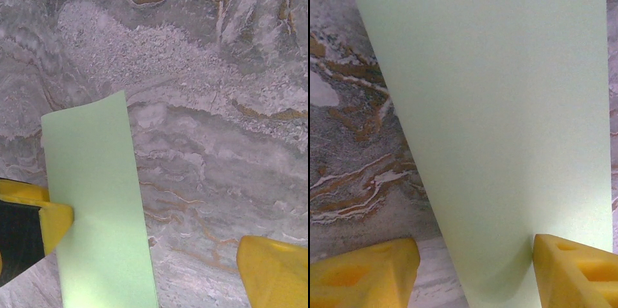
<question>Need depth of the paper at (99, 212) from the camera.</question>
<answer>The depth of the paper at (99, 212) is 8.4 inches.</answer>
<question>Does the paper at (99, 212) appear on the right-hand side relative to the gripper?</question>
<answer>No.</answer>
